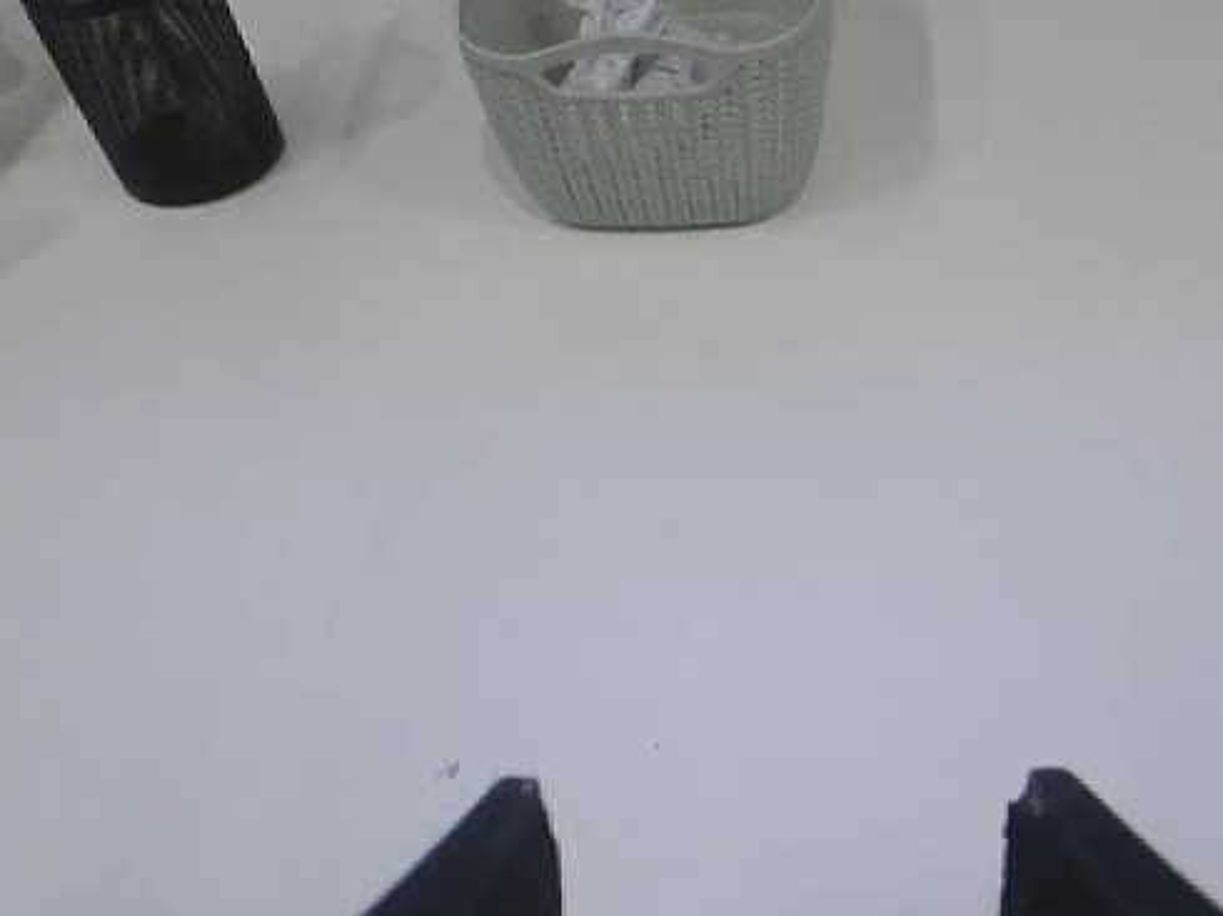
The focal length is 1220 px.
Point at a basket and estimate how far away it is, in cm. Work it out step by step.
Position in the image: (720, 151)
Opposite edges: (487, 114), (819, 114)
Size in the image = 819 - 487 = 332 px
Real size ≈ 13.9 cm
Distance from the camera = focal length · real size / size in the image = 1220 · 13.9 / 332 = 51.1 cm
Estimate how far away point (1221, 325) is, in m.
0.494
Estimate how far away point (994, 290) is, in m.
0.515
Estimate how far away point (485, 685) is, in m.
0.413
